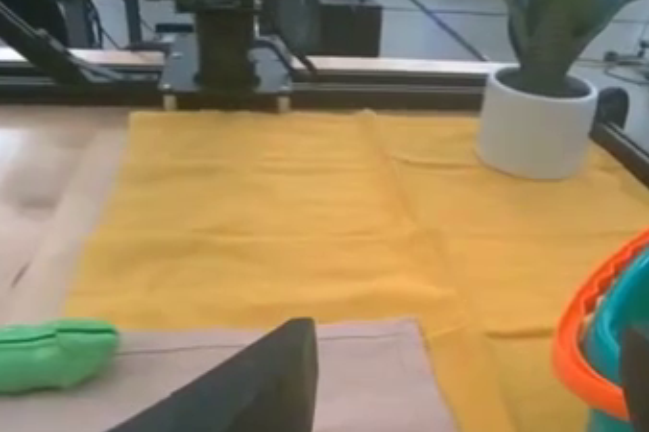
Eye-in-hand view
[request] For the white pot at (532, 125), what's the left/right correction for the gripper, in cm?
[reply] Right: 10cm
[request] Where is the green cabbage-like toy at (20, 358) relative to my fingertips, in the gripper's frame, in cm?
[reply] Left: 18cm / down: 8cm / forward: 15cm
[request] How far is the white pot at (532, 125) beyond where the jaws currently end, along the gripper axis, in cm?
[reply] About 43cm
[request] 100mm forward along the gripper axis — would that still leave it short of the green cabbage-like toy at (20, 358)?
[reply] Yes
